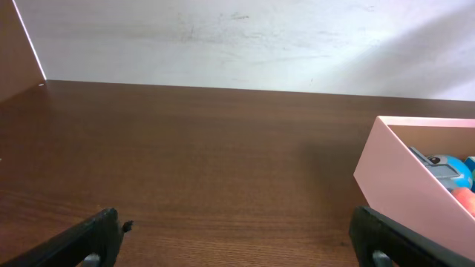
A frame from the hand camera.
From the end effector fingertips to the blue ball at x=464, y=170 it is 344 mm.
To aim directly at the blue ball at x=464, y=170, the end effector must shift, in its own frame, down.
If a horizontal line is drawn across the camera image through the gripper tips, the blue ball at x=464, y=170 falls above it.
